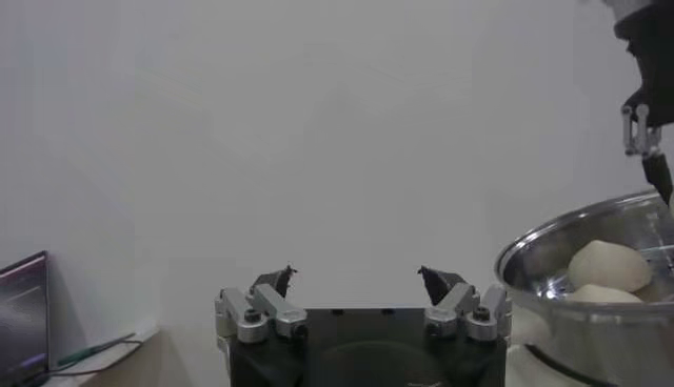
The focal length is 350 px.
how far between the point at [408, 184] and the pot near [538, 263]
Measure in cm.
27.8 cm.
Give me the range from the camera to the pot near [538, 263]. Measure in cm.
42.6 cm.
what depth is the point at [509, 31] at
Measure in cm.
61.7 cm.
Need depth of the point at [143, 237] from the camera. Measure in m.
0.702 m.
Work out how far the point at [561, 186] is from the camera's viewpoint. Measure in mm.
624 mm.
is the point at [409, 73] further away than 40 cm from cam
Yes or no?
Yes.
